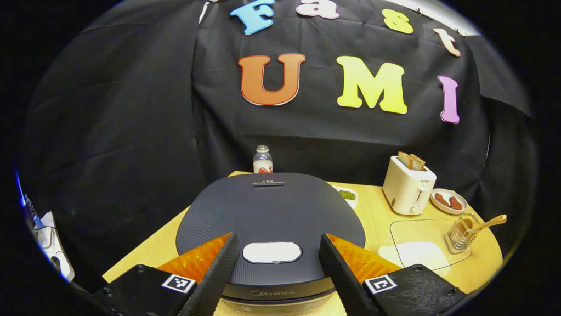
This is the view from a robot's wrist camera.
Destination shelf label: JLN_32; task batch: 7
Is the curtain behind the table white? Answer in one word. No
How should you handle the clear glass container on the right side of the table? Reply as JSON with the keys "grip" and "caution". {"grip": "gentle and steady, around the sides", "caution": "it may be breakable, so avoid squeezing hard or tipping it"}
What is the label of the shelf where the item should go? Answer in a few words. JLN_32
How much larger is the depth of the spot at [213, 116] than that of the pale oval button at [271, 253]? 71.5 centimetres.
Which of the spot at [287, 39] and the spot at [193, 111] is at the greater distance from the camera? The spot at [193, 111].
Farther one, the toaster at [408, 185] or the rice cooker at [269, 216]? The toaster.
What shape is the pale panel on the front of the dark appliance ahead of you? A rounded oval
